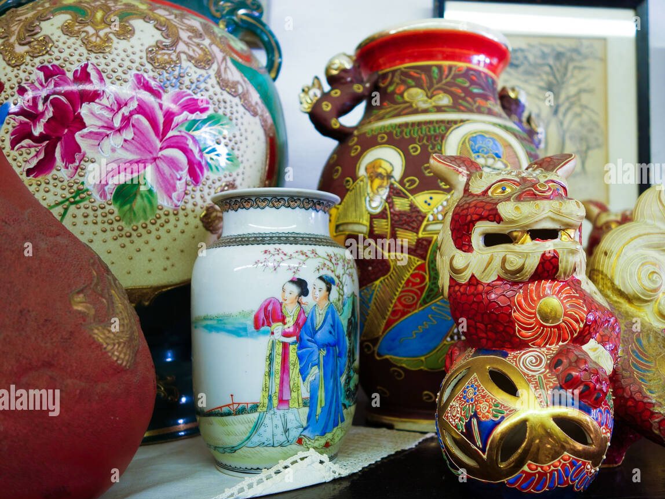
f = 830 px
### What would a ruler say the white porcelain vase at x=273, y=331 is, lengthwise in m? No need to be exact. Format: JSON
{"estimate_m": 0.20}

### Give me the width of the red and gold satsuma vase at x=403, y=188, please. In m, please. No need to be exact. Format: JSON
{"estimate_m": 0.18}

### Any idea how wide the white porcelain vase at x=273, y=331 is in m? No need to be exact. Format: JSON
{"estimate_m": 0.12}

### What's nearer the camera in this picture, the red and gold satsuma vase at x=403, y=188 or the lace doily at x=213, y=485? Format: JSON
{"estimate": "lace doily"}

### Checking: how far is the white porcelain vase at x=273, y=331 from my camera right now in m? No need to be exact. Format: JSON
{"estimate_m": 0.60}

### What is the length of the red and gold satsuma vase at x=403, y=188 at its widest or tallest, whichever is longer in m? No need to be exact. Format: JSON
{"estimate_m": 0.36}

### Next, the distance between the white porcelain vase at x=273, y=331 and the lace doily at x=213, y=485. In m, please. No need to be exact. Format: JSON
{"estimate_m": 0.12}

